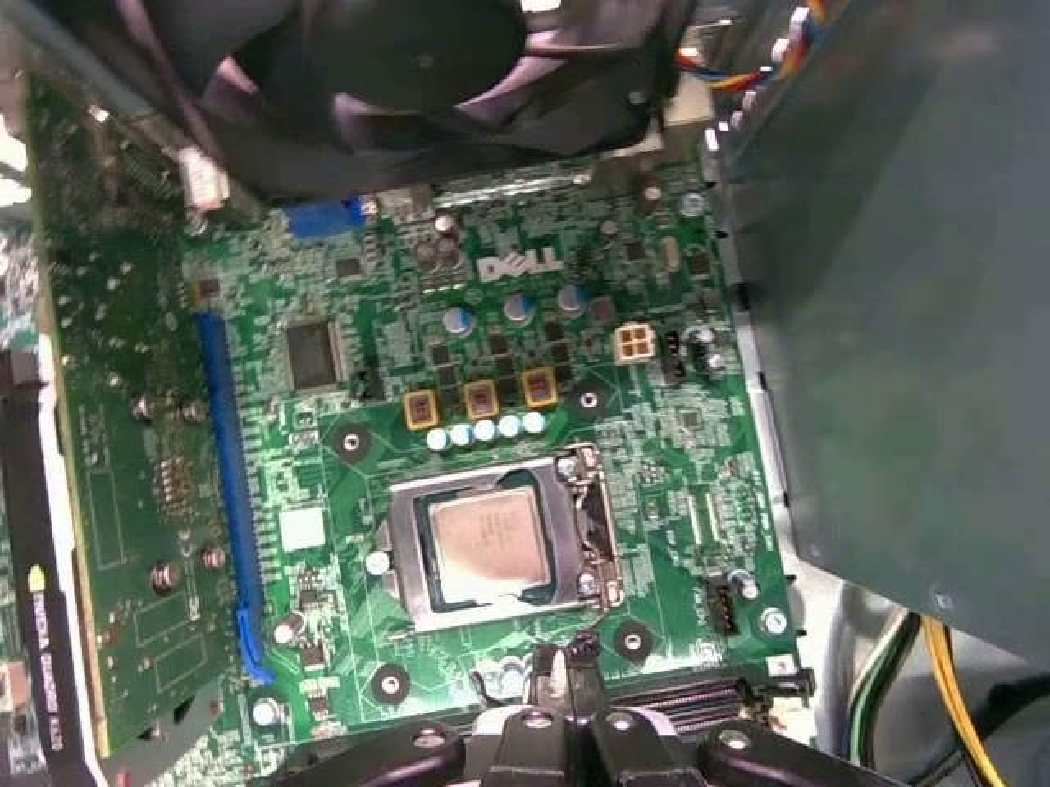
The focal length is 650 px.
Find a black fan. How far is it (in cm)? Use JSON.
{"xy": [552, 89], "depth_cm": 14.6}
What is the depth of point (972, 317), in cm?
11.1
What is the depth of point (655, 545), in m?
0.201
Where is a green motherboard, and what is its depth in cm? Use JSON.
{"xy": [479, 446], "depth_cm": 20.3}
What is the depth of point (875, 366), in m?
0.145
